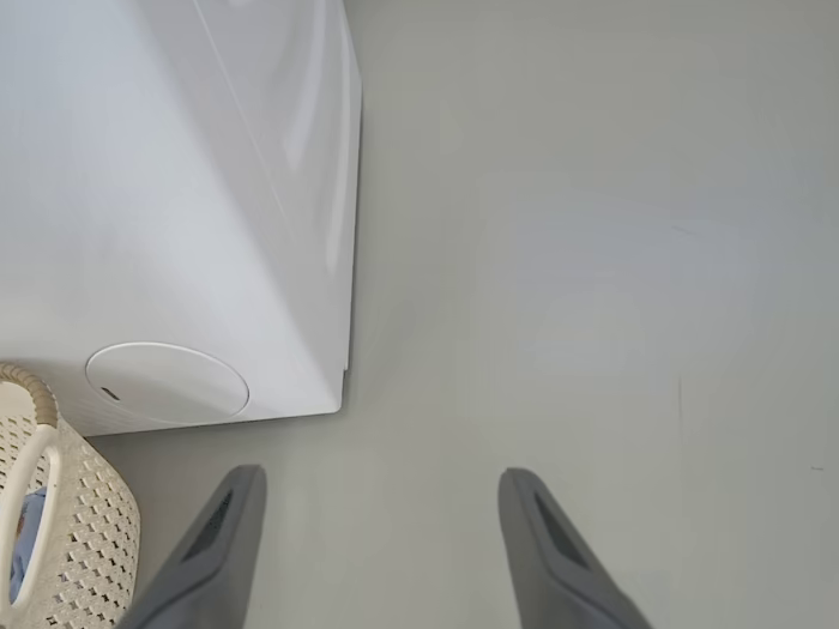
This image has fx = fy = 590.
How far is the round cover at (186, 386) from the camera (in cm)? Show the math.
Physical size: about 10.5 cm
Endpoints: (85, 366), (247, 399)
Size in the image = sqrt((247 - 85)^2 + (399 - 366)^2) = 165 px
Distance = focal length * physical size / size in the image = 590 * 10.5 / 165 = 37.5 cm
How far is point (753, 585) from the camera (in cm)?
32.0
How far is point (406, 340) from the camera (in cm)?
46.1
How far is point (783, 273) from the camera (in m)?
0.411
